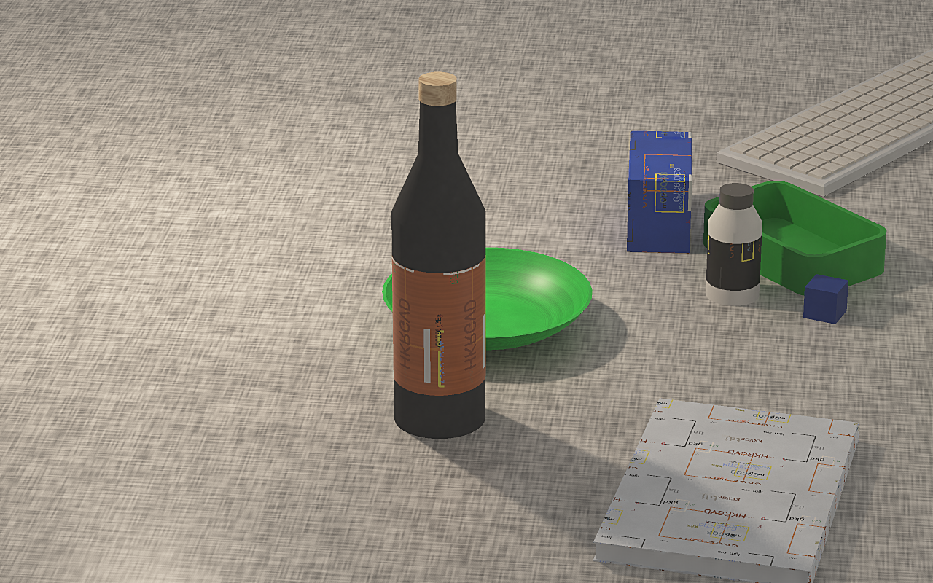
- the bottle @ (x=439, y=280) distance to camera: 2.4m
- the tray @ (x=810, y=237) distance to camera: 2.8m
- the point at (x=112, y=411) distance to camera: 2.5m
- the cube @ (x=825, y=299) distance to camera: 2.6m
